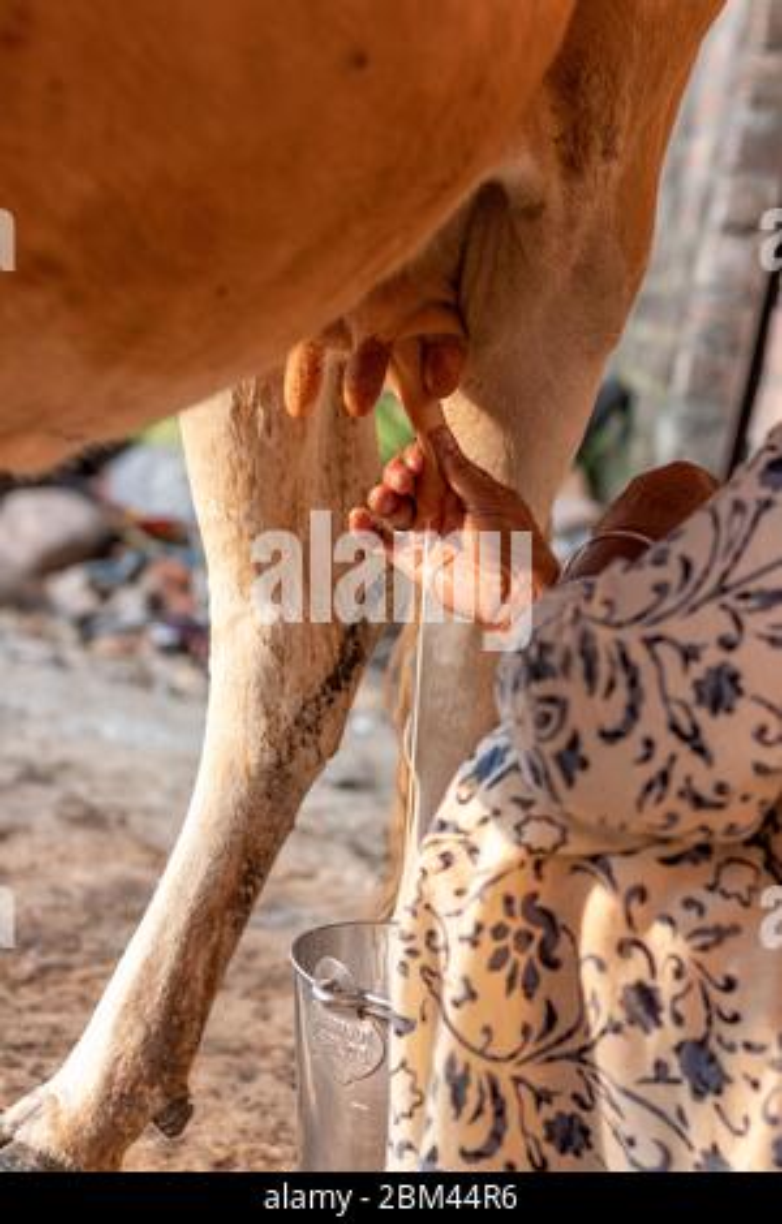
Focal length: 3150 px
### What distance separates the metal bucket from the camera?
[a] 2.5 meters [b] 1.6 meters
[a] 2.5 meters

